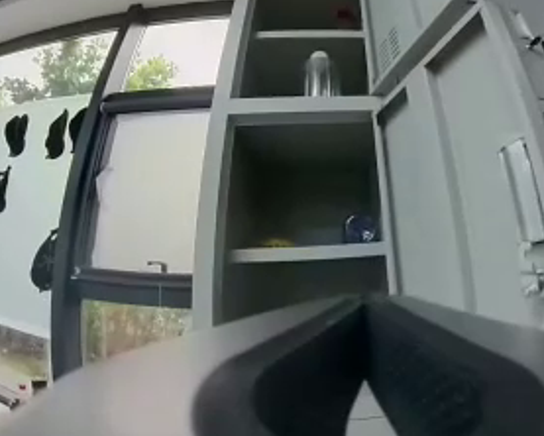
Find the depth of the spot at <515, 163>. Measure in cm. 19.9 cm
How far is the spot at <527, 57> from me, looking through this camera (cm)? 39.3 cm
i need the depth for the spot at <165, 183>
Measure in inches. 51.6 in
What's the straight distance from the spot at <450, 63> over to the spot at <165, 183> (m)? 1.233 m
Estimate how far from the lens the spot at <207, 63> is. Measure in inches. 56.9 in
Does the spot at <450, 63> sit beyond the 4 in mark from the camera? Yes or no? yes
